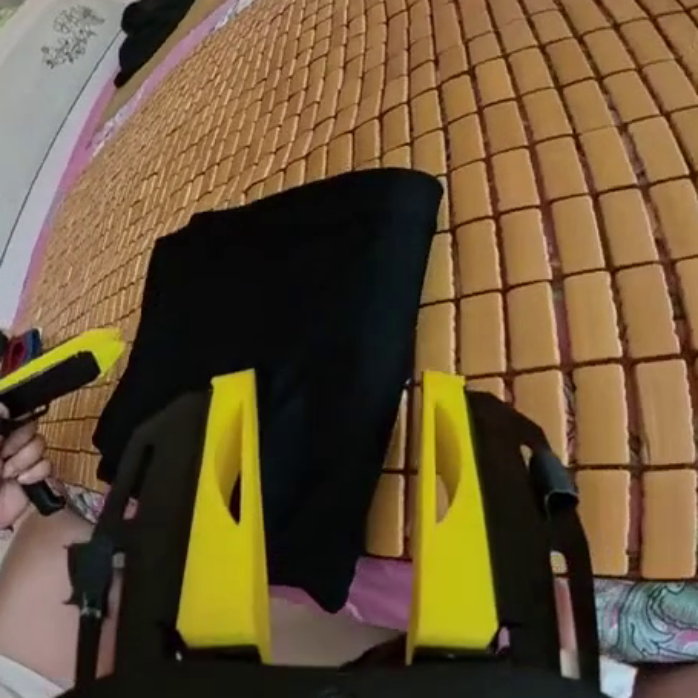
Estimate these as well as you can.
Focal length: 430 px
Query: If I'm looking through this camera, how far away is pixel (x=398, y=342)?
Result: Its depth is about 22.3 cm.
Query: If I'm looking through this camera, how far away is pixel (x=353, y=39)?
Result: Its depth is about 38.9 cm.
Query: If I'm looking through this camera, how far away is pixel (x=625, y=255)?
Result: Its depth is about 17.2 cm.
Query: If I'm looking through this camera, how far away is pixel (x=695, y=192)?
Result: Its depth is about 15.6 cm.
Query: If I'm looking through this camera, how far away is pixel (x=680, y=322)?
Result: Its depth is about 14.9 cm.
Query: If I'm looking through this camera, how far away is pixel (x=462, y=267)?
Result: Its depth is about 22.1 cm.
